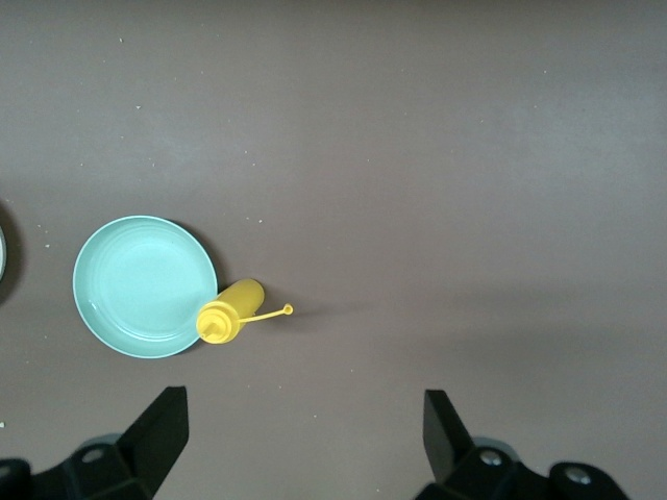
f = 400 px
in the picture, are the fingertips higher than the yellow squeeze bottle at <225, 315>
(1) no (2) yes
1
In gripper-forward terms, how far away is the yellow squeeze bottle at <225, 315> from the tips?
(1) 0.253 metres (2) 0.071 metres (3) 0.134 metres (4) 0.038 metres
1
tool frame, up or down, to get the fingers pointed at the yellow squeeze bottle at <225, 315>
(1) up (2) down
2
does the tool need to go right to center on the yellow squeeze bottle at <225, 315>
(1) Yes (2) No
2
